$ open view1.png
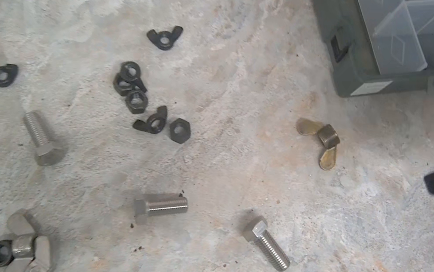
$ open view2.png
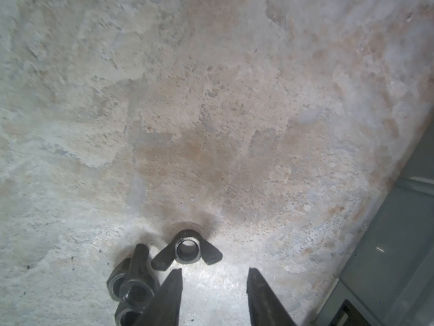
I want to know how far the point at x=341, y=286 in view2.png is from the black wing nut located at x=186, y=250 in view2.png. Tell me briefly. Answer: Straight line: 11.5 cm.
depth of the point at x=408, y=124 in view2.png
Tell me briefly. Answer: 12.4 cm or so.
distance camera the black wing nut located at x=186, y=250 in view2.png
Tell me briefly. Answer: 11.2 cm or so.
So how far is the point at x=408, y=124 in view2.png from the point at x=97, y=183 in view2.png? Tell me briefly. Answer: About 20.0 cm apart.
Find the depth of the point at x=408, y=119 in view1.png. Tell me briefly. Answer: Depth: 36.4 cm.
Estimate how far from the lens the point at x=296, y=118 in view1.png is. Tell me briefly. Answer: Somewhere near 33.7 cm.
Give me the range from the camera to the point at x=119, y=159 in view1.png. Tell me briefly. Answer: Approximately 28.6 cm.
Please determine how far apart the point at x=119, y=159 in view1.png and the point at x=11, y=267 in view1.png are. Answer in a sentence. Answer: I'd say 12.3 cm.
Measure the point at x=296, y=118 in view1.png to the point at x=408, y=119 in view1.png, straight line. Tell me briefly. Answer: approx 13.8 cm
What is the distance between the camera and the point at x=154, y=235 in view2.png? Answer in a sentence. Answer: That's 11.2 cm.
